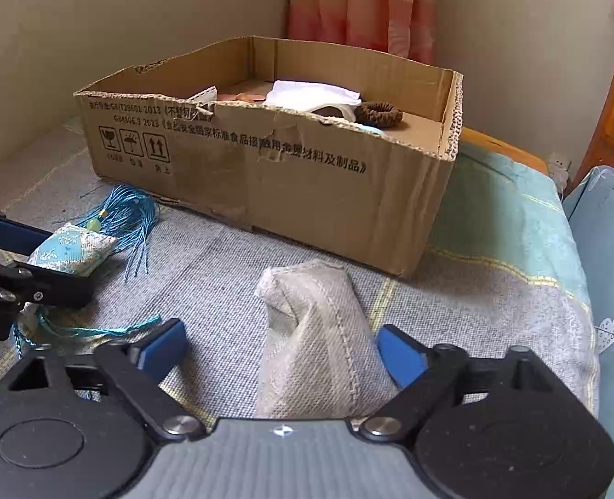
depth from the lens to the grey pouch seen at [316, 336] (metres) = 0.120
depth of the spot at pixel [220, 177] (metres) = 0.185
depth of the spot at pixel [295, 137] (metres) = 0.150
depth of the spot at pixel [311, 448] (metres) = 0.052
